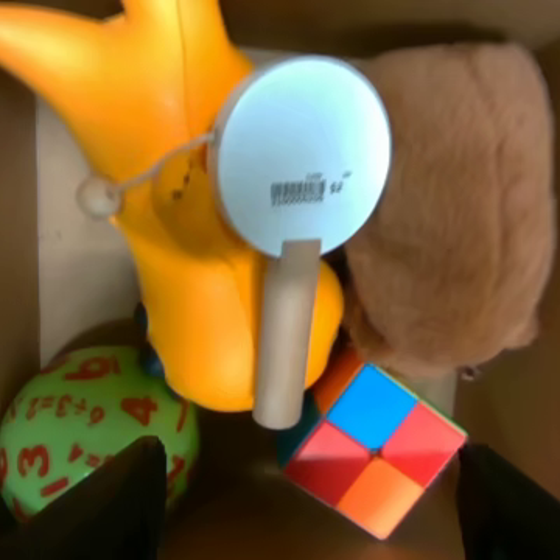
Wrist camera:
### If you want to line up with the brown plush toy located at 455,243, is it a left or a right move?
Right

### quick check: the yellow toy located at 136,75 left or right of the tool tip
Left

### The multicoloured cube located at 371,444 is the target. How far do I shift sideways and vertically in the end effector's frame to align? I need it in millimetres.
Right: 20 millimetres, down: 56 millimetres

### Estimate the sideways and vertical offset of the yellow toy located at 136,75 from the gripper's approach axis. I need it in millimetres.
Left: 45 millimetres, up: 63 millimetres

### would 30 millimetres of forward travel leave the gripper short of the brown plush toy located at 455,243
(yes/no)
Yes

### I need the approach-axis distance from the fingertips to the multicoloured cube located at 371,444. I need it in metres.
0.062 metres

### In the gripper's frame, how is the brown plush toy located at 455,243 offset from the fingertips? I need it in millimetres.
Right: 37 millimetres, up: 23 millimetres, forward: 53 millimetres

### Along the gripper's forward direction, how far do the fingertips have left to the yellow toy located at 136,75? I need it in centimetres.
6.7 centimetres

